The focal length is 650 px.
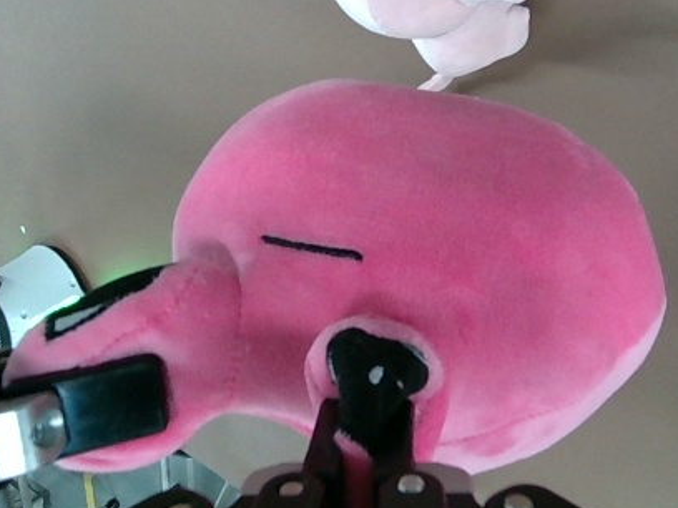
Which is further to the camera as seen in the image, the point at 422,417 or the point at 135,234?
the point at 135,234

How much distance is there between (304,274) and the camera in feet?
0.575

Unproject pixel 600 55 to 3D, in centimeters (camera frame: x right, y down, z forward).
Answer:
(19.8, -15.0, 45.8)

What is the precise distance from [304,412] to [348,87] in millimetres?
97

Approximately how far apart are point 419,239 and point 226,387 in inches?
2.54

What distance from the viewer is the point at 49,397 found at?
0.543ft

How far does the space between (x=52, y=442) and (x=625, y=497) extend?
1.884ft

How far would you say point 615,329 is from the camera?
0.533 ft

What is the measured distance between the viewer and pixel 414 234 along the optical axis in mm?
167

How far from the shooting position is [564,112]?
1.612 feet

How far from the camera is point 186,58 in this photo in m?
0.716

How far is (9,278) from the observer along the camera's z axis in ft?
3.169

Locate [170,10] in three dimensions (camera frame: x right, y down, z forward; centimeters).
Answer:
(-18.3, -26.7, 70.4)

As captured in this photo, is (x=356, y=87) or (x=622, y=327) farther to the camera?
(x=356, y=87)

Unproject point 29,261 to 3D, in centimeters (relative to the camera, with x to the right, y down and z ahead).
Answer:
(-45.1, 0.8, 99.7)

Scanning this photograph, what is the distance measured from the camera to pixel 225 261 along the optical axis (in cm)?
18.7

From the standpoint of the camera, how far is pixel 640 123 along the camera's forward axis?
1.511 ft

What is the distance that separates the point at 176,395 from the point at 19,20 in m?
0.869

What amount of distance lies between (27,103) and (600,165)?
36.63 inches

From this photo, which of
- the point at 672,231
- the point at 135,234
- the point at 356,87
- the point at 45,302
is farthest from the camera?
the point at 45,302

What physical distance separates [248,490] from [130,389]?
56mm

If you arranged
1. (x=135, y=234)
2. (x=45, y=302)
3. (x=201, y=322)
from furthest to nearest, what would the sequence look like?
(x=45, y=302) → (x=135, y=234) → (x=201, y=322)

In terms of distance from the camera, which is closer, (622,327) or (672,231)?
(622,327)
